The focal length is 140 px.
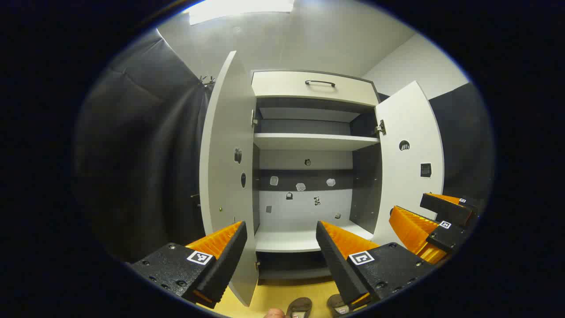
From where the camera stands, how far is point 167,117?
0.464 metres

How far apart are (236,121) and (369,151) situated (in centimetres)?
54.5

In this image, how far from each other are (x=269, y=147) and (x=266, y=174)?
0.157m

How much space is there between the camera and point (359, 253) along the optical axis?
6.4cm

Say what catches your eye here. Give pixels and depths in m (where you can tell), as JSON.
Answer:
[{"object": "dark bar handle", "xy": [320, 82], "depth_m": 0.431}, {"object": "yellowish wooden floor", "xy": [273, 296]}]

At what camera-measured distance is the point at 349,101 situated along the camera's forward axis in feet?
1.460

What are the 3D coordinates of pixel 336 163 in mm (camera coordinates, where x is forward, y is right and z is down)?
(698, 279, 16)

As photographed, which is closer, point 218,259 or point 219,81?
point 218,259

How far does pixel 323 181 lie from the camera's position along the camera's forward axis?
690mm

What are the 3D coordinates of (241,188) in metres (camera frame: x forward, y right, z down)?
(0.320, -0.098, 0.075)

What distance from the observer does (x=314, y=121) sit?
701mm

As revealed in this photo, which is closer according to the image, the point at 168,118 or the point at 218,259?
the point at 218,259

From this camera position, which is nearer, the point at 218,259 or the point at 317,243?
the point at 218,259

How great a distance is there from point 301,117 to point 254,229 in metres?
0.628

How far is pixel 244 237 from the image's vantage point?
0.127 meters

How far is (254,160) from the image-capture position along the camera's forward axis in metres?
0.546

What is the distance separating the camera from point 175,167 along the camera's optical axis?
0.548 m

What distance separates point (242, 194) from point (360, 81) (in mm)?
657
